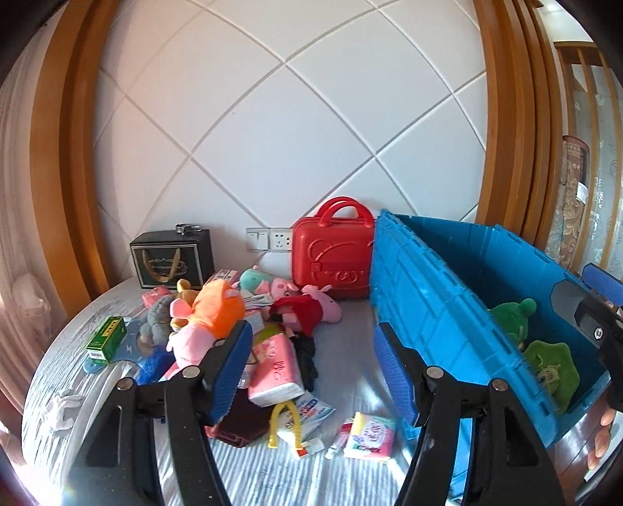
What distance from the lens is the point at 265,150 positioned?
66.2 cm

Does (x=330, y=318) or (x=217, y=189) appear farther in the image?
(x=217, y=189)

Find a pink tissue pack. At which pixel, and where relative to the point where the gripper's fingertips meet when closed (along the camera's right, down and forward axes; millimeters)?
(273,370), offset (-61, 141, 233)

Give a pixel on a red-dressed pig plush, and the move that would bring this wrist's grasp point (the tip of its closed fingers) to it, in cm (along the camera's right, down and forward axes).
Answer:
(308, 308), offset (-0.5, 6.9, 41.7)

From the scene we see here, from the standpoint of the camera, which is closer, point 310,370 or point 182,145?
point 310,370

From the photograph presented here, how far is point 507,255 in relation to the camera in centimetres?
49.5

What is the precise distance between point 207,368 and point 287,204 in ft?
2.311

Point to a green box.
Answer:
(107, 337)

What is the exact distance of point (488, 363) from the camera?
0.504 ft

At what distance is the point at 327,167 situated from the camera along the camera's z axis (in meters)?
0.699

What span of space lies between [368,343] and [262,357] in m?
0.280

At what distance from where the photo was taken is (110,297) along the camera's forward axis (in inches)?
24.89

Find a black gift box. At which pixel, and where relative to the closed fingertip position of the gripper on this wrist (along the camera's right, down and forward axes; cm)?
(173,259), offset (-42.2, -4.7, 52.4)

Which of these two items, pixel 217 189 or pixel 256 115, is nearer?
pixel 256 115

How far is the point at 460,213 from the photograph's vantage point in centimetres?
78.7

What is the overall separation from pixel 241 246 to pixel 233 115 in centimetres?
44.0

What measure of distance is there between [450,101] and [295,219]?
717 millimetres

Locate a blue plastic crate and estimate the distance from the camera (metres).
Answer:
[436, 296], 0.265 metres

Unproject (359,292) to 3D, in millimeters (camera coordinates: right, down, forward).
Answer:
(145, 85, 699)

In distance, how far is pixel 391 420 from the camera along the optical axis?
0.326 m

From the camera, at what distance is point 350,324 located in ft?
2.028

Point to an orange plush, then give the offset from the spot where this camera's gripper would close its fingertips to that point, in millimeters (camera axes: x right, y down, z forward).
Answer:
(218, 308), offset (-163, 45, 268)

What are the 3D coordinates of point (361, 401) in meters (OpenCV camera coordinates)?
(0.100, 0.271, 0.408)
